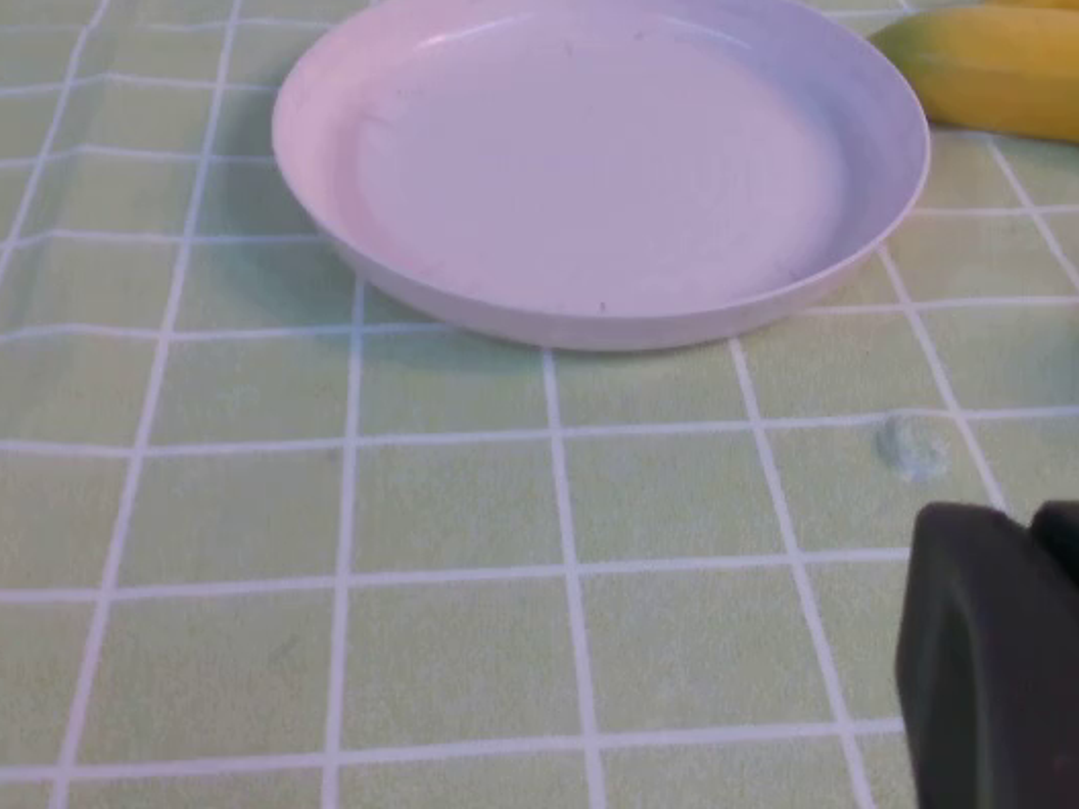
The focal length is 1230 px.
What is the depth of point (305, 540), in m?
0.281
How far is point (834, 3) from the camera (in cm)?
47.6
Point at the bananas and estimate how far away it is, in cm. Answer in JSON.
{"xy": [1065, 74], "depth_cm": 38.3}
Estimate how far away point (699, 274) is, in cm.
34.8
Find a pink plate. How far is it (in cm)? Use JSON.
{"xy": [595, 158], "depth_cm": 39.1}
